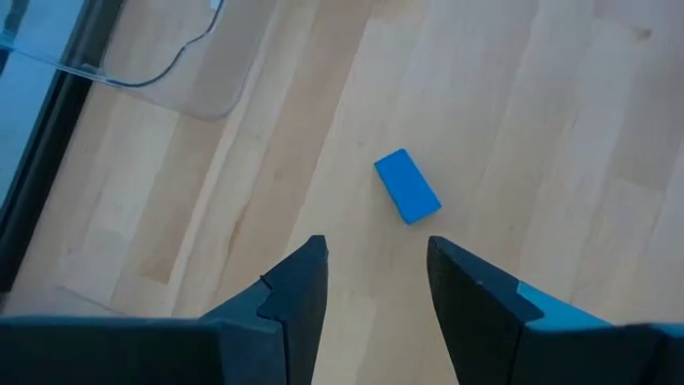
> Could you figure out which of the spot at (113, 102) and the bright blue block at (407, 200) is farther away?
spot at (113, 102)
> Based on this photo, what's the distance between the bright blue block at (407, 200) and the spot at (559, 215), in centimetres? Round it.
13
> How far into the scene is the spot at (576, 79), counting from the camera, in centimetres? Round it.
31
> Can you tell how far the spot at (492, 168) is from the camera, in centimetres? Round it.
30
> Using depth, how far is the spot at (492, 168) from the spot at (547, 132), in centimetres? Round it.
6
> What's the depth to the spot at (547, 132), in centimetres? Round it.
30
